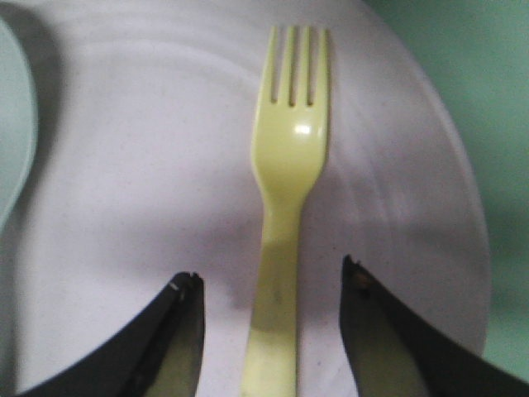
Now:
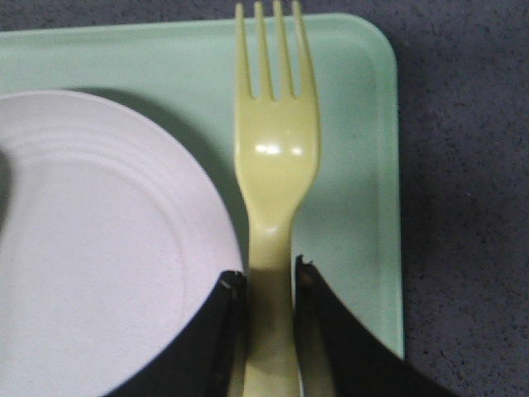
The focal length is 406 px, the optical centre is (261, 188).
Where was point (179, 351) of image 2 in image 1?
on the gripper
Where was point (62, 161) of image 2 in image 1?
[150, 56]
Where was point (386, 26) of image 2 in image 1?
out of view
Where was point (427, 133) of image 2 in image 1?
out of view
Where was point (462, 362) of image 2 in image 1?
out of view
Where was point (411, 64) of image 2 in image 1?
out of view
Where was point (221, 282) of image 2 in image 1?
on the gripper
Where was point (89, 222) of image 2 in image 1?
[196, 164]
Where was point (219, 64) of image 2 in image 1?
out of view
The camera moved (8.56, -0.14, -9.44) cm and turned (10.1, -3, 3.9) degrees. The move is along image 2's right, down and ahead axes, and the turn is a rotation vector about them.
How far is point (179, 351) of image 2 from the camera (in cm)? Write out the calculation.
In image 1: it moves with the camera, so can't triangulate
Estimated depth ≈ 7.4 cm
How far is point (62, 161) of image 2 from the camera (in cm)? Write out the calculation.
In image 1: (150, 56)
Lens distortion: small
Corrected for the turn = (150, 56) rotated by (-10.1, 3, -3.9) degrees = (170, 139)
Parallax in x = 170 − 62 = 108 px
Pixels from centre = 170 − 261 = -91 px
Depth = (focal length × move right − pixels from centre × move ahead) ÷ parallax = (406 × 8.56 − (-91) × (-9.44)) ÷ 108 = (3475.36 − 859.04) ÷ 108 = 2616.32 ÷ 108 = 24.2 cm
